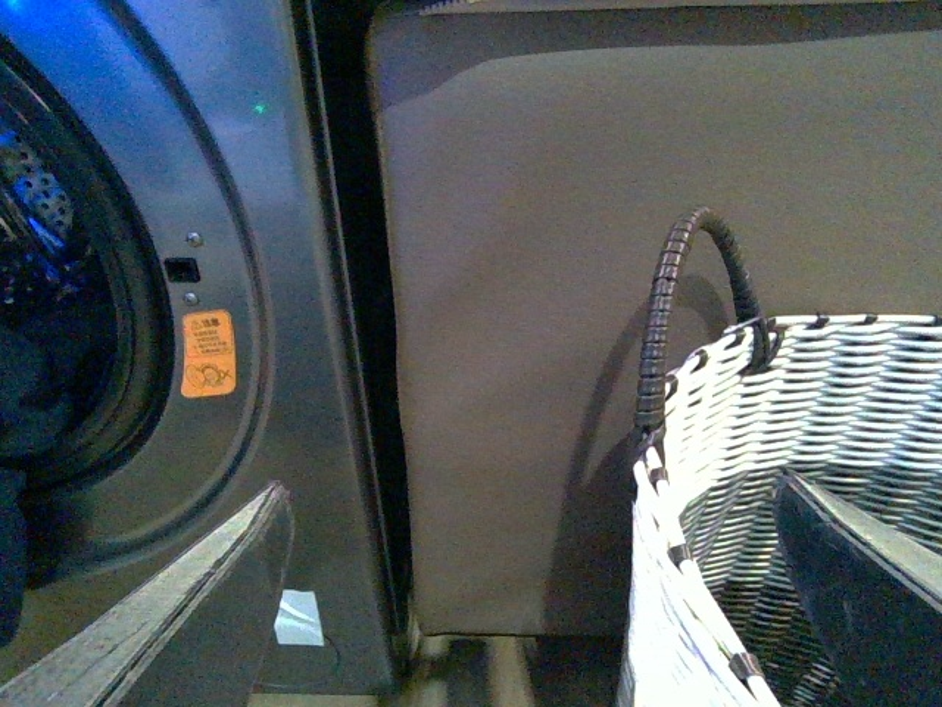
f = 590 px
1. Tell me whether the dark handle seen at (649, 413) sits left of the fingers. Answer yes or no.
No
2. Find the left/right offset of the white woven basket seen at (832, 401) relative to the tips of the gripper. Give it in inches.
9.0 inches to the right
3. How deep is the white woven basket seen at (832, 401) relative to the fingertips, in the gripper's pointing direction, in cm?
Approx. 24.3 centimetres
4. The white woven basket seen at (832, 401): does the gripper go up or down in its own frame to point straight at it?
Down
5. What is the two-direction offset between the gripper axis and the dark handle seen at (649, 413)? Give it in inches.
2.6 inches to the right and 2.8 inches down
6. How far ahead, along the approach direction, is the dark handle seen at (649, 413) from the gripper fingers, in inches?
Approx. 4.9 inches
